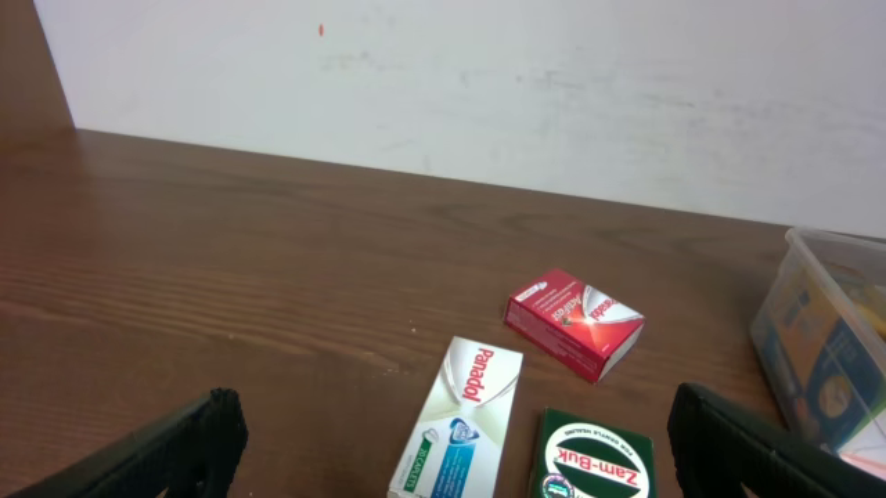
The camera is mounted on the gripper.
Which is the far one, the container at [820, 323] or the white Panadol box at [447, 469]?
container
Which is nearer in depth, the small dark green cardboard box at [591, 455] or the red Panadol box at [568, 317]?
small dark green cardboard box
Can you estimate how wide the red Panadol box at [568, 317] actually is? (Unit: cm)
8.8
